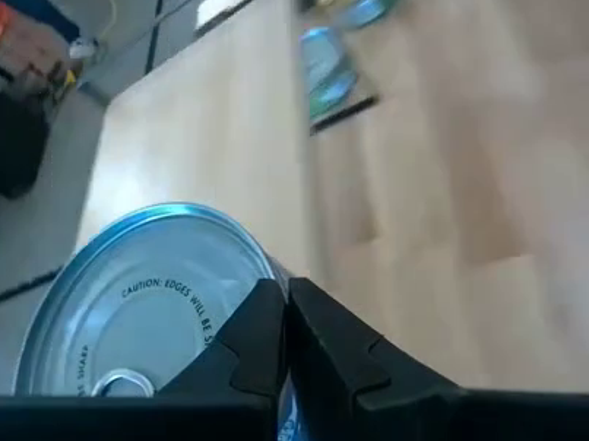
1. Compared with the silver lid at <139, 304>, is the surface at <472, 243> closer to the camera? Reply YES or NO.
NO
2. What's the distance from my viewpoint to the surface at <54, 47> (inches)? Roughly is fine. Reply in plain English.
Approximately 146 in.
3. Give the depth of the surface at <499, 57> relative to the camera. Report lengths in inches. Roughly is fine. Reply in plain English.
Maybe 15 in.
4. The surface at <333, 435> — depth (inches)? Roughly is fine. Reply in plain English.
About 3 in from the camera.
5. Which of the surface at <469, 178> or the surface at <168, 303> is the shorter distance from the camera? Reply in plain English.
The surface at <168, 303> is nearer the lens.
6. How far away does the surface at <10, 359> sit from the point where this was shot (inches)? Roughly is fine. Reply in plain English.
That's 88 in.
